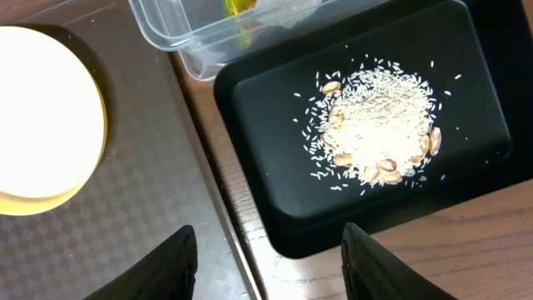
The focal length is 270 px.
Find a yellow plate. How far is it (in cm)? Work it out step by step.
Pixel: (52, 108)
Edges: (53, 39), (53, 207)
Apparent size = 207 - 39 = 168 px
Real size ~ 17.0 cm
Depth = focal length * real size / apparent size = 270 * 17.0 / 168 = 27.3 cm
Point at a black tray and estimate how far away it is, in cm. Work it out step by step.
Pixel: (411, 32)
Edges: (356, 15), (425, 214)
Apparent size = sqrt((425 - 356)**2 + (214 - 15)**2) = 211 px
Real size ~ 19.6 cm
Depth = focal length * real size / apparent size = 270 * 19.6 / 211 = 25.1 cm
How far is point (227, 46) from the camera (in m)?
0.243
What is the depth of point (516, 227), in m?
0.278
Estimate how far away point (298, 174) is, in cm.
27.9
